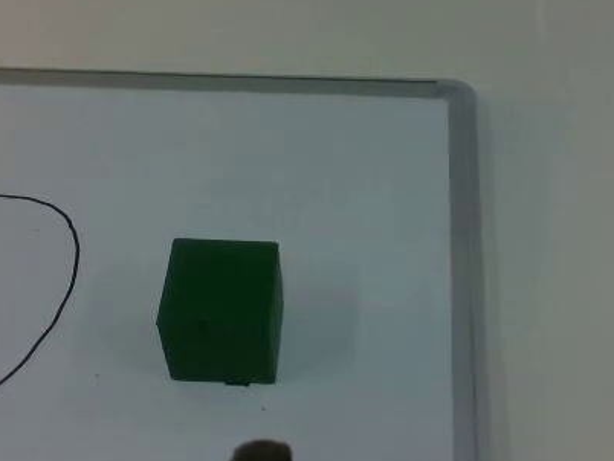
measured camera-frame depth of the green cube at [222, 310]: 40.5 cm.
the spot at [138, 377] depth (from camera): 44.4 cm.
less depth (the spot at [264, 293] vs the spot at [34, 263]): The spot at [264, 293].
